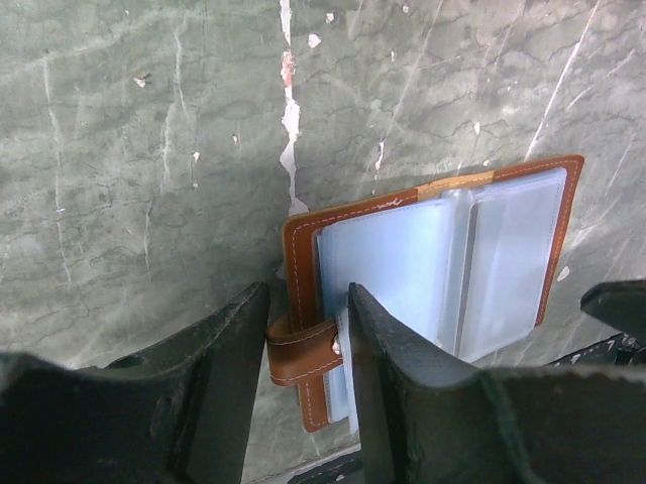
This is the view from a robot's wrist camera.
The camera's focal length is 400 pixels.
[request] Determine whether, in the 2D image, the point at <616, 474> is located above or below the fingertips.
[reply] below
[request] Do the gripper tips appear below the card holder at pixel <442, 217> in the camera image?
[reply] yes
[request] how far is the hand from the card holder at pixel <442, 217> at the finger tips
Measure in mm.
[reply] 60mm
